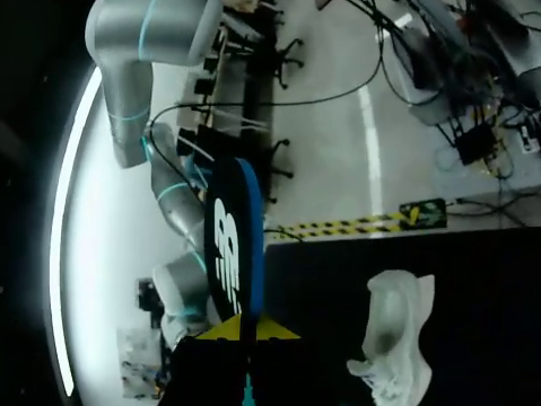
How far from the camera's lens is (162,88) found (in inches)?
119.71

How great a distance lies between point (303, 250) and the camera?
2.264 feet

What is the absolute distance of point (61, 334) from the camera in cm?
170.4

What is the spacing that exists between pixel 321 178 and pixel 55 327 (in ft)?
10.799

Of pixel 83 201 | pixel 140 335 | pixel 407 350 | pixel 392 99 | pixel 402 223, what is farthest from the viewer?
pixel 83 201

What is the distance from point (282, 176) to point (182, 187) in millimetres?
2036

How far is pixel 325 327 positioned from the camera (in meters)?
0.534

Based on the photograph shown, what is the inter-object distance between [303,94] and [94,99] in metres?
2.948

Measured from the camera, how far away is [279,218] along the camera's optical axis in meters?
2.422

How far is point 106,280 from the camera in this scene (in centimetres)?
236.3

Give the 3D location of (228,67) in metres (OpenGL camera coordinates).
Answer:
(-0.650, 2.328, -3.540)

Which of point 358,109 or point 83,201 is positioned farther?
point 83,201

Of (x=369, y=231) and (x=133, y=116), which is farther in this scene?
(x=369, y=231)

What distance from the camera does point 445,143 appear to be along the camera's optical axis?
86.0 centimetres

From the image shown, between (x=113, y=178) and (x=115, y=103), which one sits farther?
(x=113, y=178)

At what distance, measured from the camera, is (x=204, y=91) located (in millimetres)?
3011

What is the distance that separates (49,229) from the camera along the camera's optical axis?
1841 mm

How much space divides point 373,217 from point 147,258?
256.6 centimetres

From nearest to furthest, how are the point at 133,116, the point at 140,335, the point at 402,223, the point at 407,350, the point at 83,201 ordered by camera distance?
the point at 407,350
the point at 133,116
the point at 402,223
the point at 140,335
the point at 83,201

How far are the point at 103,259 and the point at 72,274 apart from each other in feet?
1.729

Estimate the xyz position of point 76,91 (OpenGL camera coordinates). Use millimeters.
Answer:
(-2594, 1640, -2202)

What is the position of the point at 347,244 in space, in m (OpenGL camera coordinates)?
(0.181, -0.093, -0.533)

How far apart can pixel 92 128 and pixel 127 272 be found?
2082mm
